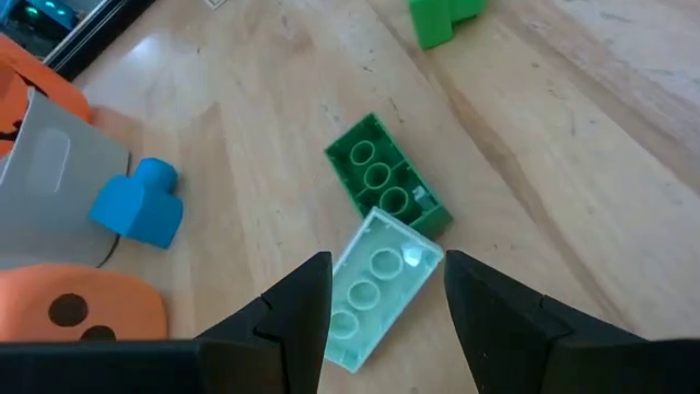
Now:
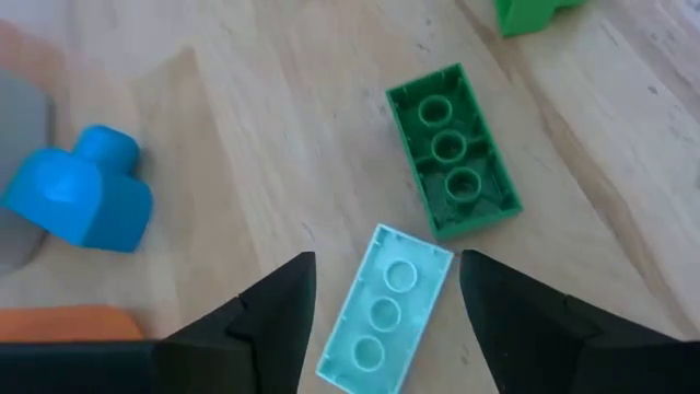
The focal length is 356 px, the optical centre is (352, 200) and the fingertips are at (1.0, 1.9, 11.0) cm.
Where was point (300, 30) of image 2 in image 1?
[286, 76]
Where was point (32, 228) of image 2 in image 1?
[109, 234]
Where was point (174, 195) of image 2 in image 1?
[197, 206]
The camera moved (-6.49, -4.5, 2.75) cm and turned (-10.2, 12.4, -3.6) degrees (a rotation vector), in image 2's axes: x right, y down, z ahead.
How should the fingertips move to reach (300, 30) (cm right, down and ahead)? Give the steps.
Same point in image 1: (286, 76)
Lens distortion: small
Corrected for the turn = (286, 76) rotated by (10.2, -12.4, 3.6) degrees = (203, -20)
Disparity in x = 203 - 300 = -97 px
Pixels from centre = 203 - 352 = -149 px
Depth = (focal length · move right - pixels from centre · move ahead) / disparity = (356 · (-6.49) - (-149) · 2.75) / (-97) = (-2310.44 - (-409.75)) / (-97) = -1900.69 / (-97) = 19.6 cm
Right of the camera = (x - centre x) · depth / focal length = (300 - 352) · 19.6 / 356 = -2.9 cm
Down from the camera = (y - centre y) · depth / focal length = (30 - 200) · 19.6 / 356 = -9.4 cm
From the fingertips = (right, down, depth) - fingertips = (-2.9, -9.4, 19.6) - (1.0, 1.9, 11.0) = (-3.9, -11.3, 8.6) cm
Between the fingers? no
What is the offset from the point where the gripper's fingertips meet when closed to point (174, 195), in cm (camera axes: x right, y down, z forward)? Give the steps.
Same point in image 1: (197, 206)
Lens distortion: small
Corrected for the turn = (197, 206) rotated by (10.2, -12.4, 3.6) degrees = (92, 124)
Disparity in x = 92 - 174 = -82 px
Pixels from centre = 92 - 352 = -260 px
Depth = (focal length · move right - pixels from centre · move ahead) / disparity = (356 · (-6.49) - (-260) · 2.75) / (-82) = (-2310.44 - (-715)) / (-82) = -1595.44 / (-82) = 19.5 cm
Right of the camera ≈ -9.9 cm
Down from the camera ≈ -0.3 cm
From the fingertips = (right, down, depth) - fingertips = (-9.9, -0.3, 19.5) - (1.0, 1.9, 11.0) = (-10.9, -2.2, 8.5) cm
Between the fingers? no
